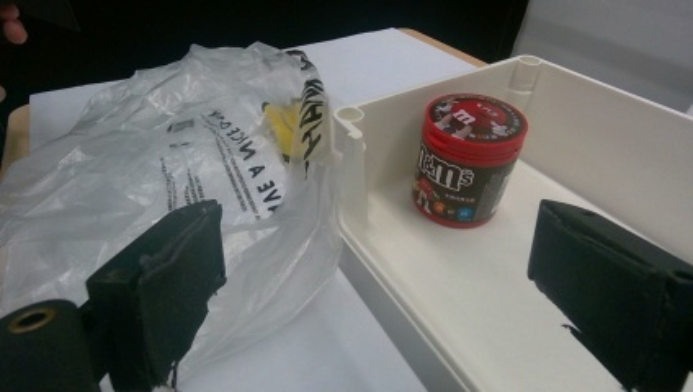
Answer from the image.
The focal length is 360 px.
**Question:** Checking: how far is pixel 249,64 from my camera right now? (Unit: centimeters)
**Answer:** 36.4 cm or so.

**Question:** By how much does the camera's distance to pixel 288,18 exceed its distance to pixel 259,61? (Unit: centimeters)
**Answer:** Pixel 288,18 sits 46.5 cm further back.

**Question:** distance camera pixel 254,128
(Unit: centimeters)
**Answer:** 33.2 cm from the camera.

**Question:** which is nearer, pixel 669,209 or pixel 613,20
**Answer:** Pixel 669,209 is closer.

**Question:** I'm wondering how far pixel 249,64 is from pixel 259,61. (Unit: centimeters)
**Answer:** Roughly 1.1 cm.

